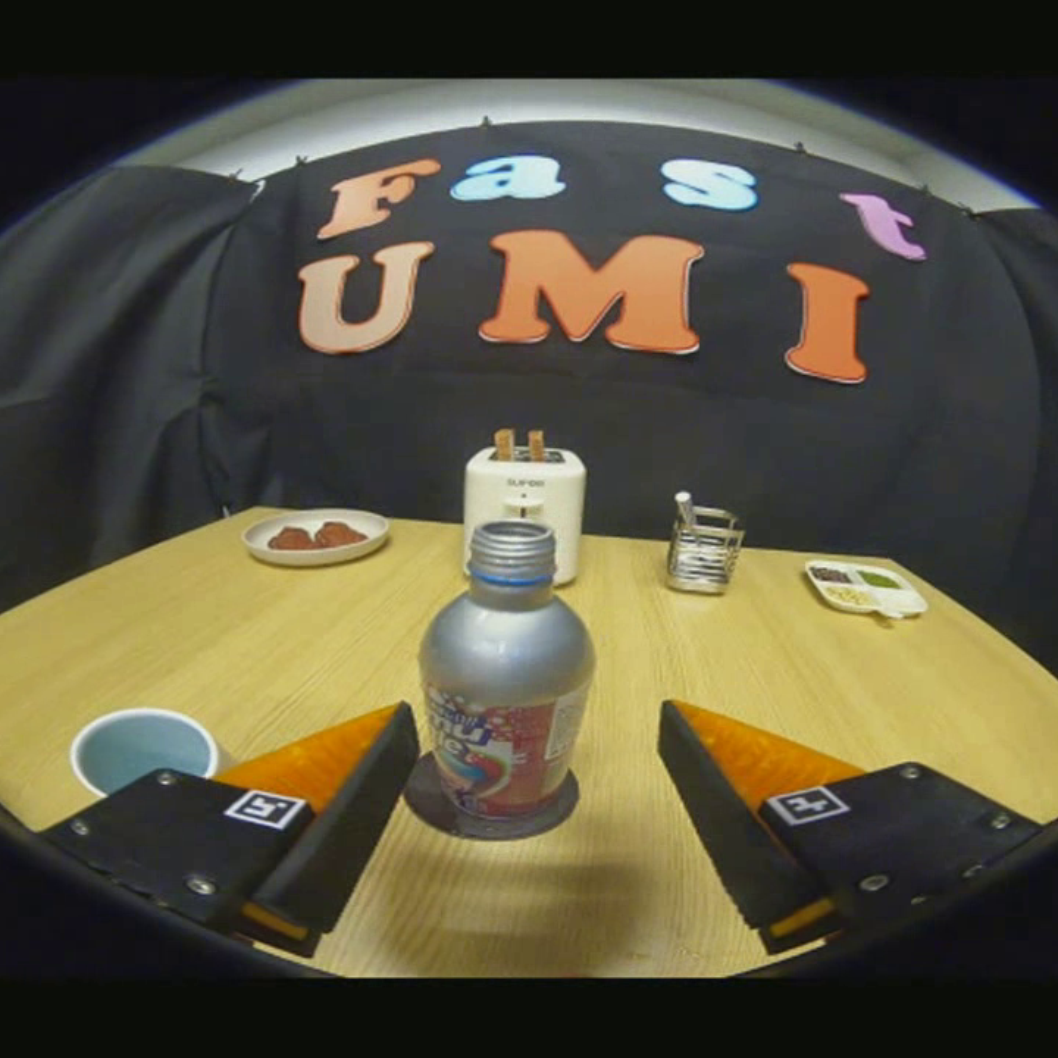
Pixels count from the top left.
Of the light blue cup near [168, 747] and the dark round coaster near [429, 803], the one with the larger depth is the dark round coaster.
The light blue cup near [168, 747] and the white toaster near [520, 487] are 46.4 cm apart.
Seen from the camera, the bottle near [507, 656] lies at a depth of 15.7 cm.
